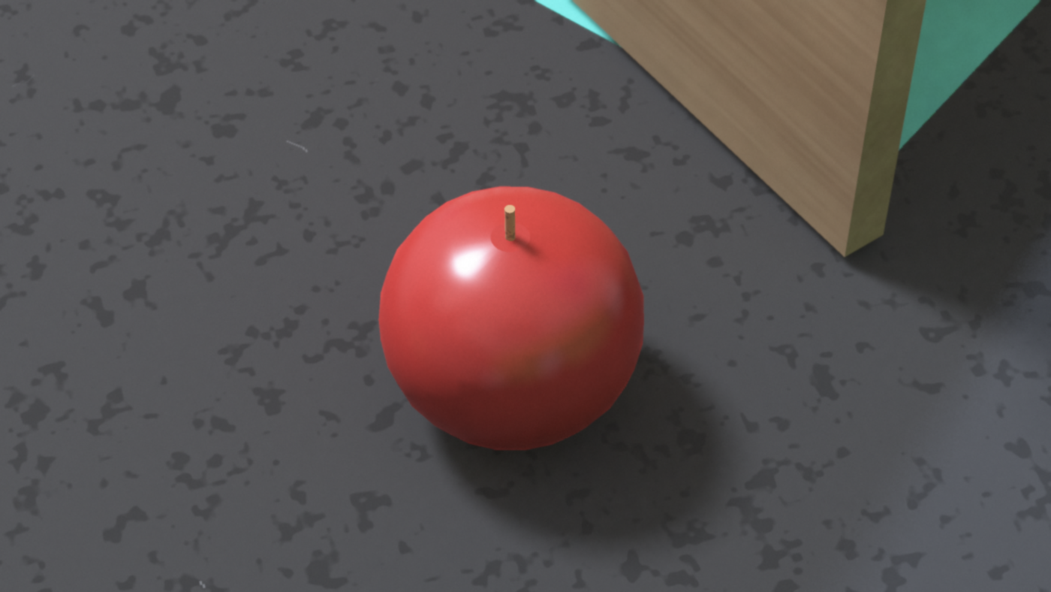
Input: How far is the spot at pixel (501, 229) located from the spot at pixel (731, 134) (inches)? No need to be exact.
Output: Around 5 inches.
Input: How far is the spot at pixel (728, 587) located from the spot at pixel (591, 344) (inches)? No need to be exact.
Output: Around 3 inches.
Input: How far is the spot at pixel (1025, 188) located from the spot at pixel (767, 50) (inches)? No need to be exact.
Output: Around 4 inches.
